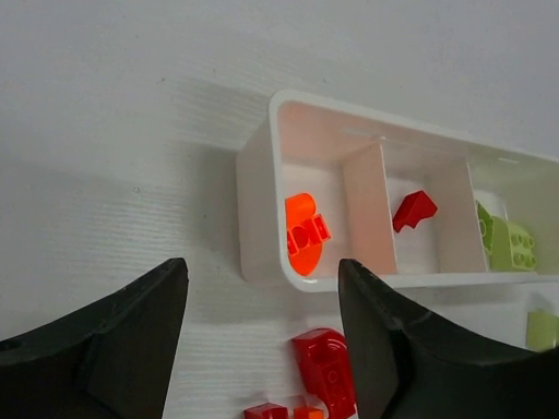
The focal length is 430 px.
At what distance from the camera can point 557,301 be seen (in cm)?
39.9

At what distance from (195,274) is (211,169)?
0.201ft

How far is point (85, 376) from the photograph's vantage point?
71mm

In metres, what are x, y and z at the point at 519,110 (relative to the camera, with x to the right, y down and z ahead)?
(0.255, -0.105, 0.450)

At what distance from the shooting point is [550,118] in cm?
48.5

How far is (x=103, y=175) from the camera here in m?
0.217

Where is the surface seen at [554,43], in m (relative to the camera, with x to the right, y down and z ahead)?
(0.350, -0.212, 0.540)

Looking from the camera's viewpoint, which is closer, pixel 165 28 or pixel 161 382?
pixel 161 382

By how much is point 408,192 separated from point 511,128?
0.192 m

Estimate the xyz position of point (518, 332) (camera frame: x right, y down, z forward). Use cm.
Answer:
(20.3, 10.5, 35.6)

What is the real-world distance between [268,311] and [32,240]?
0.410ft

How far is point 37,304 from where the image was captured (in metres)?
0.188

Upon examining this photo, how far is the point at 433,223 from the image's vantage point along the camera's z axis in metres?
0.327

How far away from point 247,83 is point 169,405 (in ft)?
0.634

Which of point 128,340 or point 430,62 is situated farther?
point 430,62

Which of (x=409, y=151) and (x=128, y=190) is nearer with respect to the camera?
(x=128, y=190)

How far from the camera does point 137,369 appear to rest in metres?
0.095

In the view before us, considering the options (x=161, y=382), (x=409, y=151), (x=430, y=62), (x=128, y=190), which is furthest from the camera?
(x=430, y=62)

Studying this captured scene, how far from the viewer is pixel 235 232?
24.6cm

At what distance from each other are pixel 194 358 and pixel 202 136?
0.123 m

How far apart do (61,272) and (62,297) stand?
1.1 centimetres

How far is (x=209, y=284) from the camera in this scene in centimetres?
23.0

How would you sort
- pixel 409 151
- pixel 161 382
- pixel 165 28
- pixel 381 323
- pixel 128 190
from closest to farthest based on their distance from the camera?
pixel 381 323 < pixel 161 382 < pixel 128 190 < pixel 165 28 < pixel 409 151
